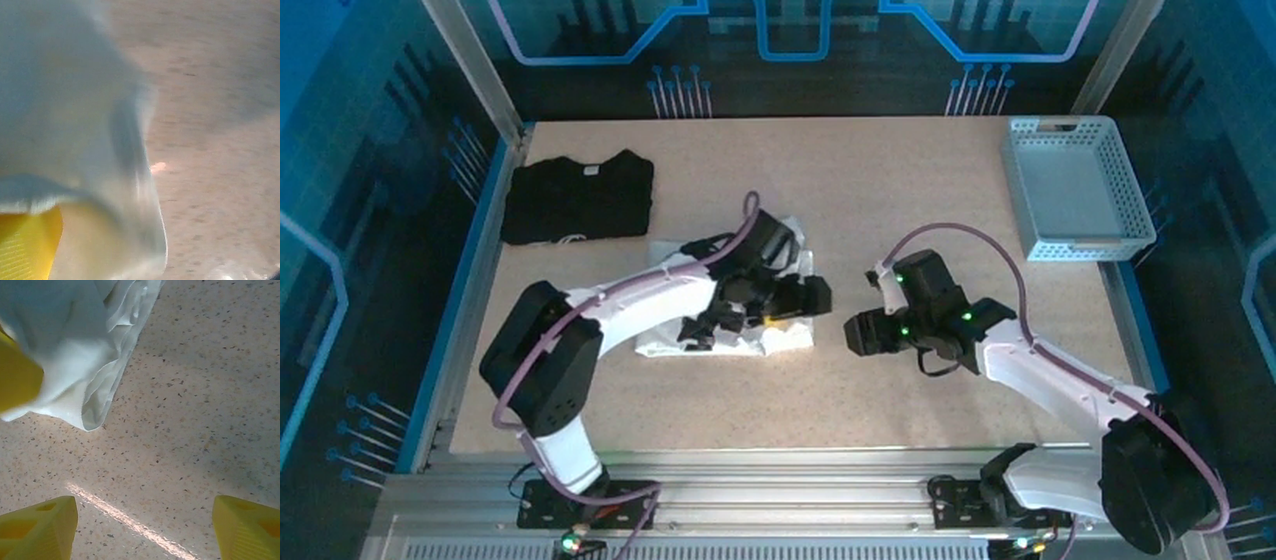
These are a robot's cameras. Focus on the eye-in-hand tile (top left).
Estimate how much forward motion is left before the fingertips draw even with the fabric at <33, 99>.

5.0 cm

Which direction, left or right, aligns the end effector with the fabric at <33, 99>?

left

